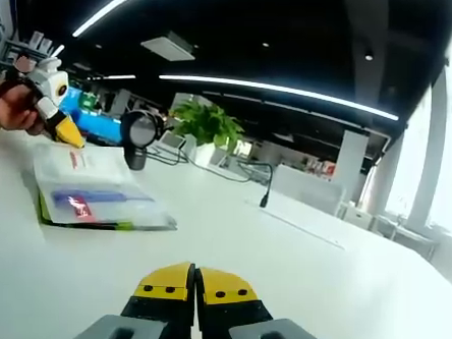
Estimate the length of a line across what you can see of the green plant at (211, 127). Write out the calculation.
True span ≈ 33.3 cm
Edge pixels: (175, 109), (237, 140)
Span in the image = √((237 - 175)² + (140 - 109)²) = 69 px
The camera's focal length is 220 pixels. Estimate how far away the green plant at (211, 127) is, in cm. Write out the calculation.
Depth = focal length × true span / span in the image = 220 × 33.3 / 69 = 106.2 cm
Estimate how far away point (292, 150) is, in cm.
496.3
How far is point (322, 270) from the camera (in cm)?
25.0
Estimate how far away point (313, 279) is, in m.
0.219
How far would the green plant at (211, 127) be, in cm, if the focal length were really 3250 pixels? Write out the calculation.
Depth = focal length × true span / span in the image = 3250 × 33.3 / 69 = 1568.5 cm
